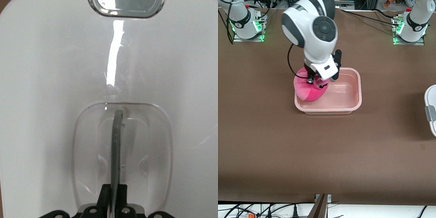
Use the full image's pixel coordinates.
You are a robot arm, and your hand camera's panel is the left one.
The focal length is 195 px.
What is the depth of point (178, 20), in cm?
17.9
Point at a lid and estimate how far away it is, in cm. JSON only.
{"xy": [93, 146], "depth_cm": 19.2}
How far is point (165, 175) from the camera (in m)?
0.20
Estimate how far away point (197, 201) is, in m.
0.21
